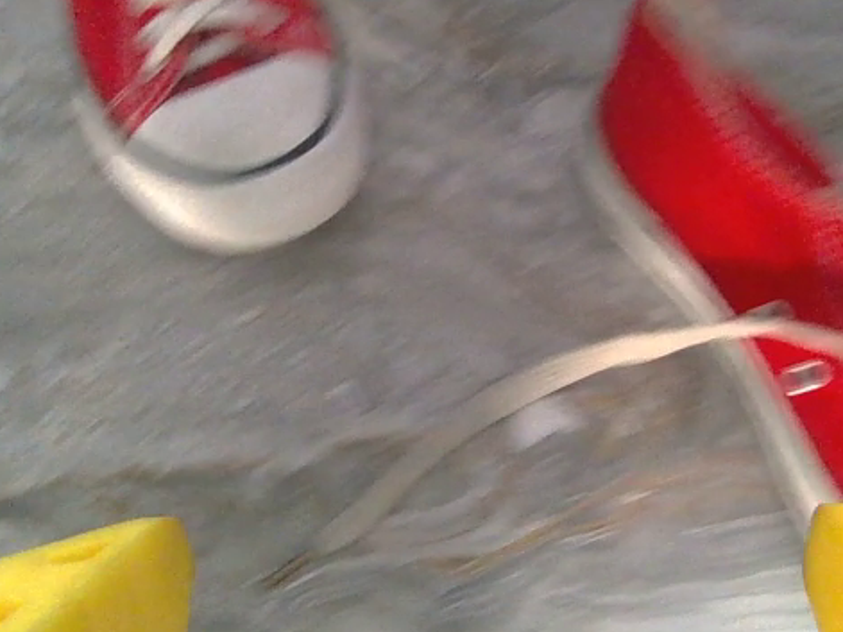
Out of the shoe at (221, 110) and the white sole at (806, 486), which is closer to where the gripper's fingertips are?
The white sole.
In the photo, is the small red canvas low-top sneaker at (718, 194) further right or further left than the shoe?
Right.
In the wrist camera image, which vertical direction is the white sole from the small red canvas low-top sneaker? Reply with down or up.
Down.
